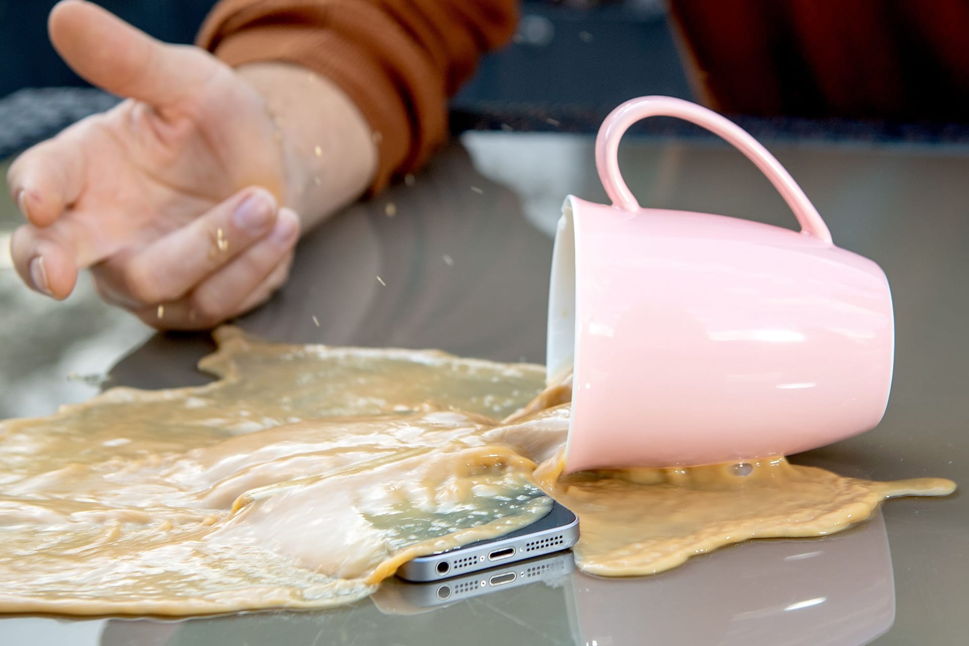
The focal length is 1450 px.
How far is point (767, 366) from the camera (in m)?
0.45
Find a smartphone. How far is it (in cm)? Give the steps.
Location: (484, 581)
Edge pixels: (385, 595), (575, 563)
Span in the image = sqrt((575 - 385)^2 + (595 - 563)^2) = 193 px
True span ≈ 5.5 cm
Distance from the camera = focal length * true span / span in the image = 1450 * 5.5 / 193 = 41.3 cm
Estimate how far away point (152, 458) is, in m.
0.51
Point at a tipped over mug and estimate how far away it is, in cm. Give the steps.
Location: (710, 323)
Edge pixels: (553, 257), (887, 396)
Span in the image = sqrt((887 - 553)^2 + (396 - 257)^2) = 362 px
True span ≈ 11.3 cm
Distance from the camera = focal length * true span / span in the image = 1450 * 11.3 / 362 = 45.3 cm
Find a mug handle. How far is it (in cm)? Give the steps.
Location: (714, 127)
Edge pixels: (602, 125), (826, 226)
Span in the image = sqrt((826 - 602)^2 + (226 - 125)^2) = 246 px
True span ≈ 8.1 cm
Distance from the camera = focal length * true span / span in the image = 1450 * 8.1 / 246 = 47.7 cm
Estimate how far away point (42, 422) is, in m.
0.53
